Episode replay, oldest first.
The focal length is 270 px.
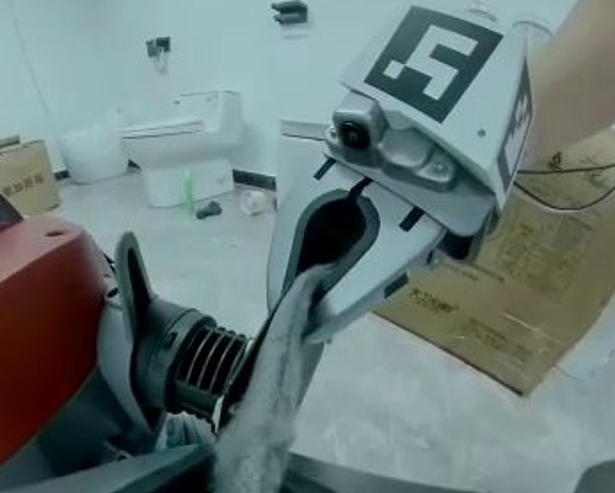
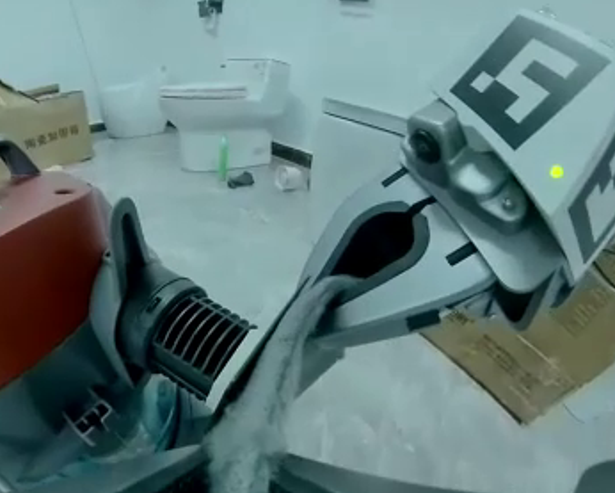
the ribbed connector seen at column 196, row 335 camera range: 0.12 m.
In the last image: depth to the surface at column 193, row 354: 0.12 m.
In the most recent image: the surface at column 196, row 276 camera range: 0.72 m.
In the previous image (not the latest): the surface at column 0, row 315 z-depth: 0.05 m.
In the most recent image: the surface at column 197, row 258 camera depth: 0.79 m.
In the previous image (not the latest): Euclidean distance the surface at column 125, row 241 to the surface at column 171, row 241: 1.06 m.
